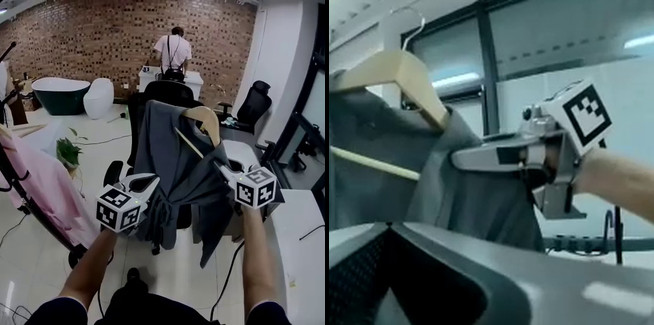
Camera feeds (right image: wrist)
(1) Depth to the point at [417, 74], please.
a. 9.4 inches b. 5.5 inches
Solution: a. 9.4 inches
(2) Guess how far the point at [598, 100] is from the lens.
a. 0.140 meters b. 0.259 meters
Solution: b. 0.259 meters
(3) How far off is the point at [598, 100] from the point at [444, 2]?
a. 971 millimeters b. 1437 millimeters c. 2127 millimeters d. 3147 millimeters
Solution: c. 2127 millimeters
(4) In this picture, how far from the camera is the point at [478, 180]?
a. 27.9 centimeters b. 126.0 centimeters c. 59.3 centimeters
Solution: a. 27.9 centimeters
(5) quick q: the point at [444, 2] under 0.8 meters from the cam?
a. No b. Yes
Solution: a. No
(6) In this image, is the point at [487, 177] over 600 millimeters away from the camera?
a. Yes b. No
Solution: b. No
